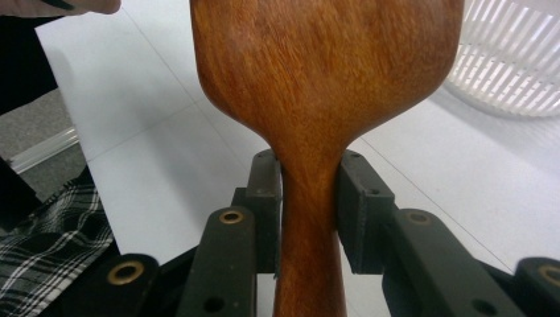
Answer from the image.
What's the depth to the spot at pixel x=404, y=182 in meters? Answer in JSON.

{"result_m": 0.214}

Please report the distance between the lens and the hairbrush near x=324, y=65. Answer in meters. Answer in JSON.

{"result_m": 0.080}

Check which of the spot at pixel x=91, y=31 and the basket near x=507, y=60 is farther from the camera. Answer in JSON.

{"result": "spot at pixel x=91, y=31"}

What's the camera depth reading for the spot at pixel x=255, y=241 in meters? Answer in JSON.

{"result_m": 0.068}

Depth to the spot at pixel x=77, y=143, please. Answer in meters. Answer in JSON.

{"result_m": 1.157}

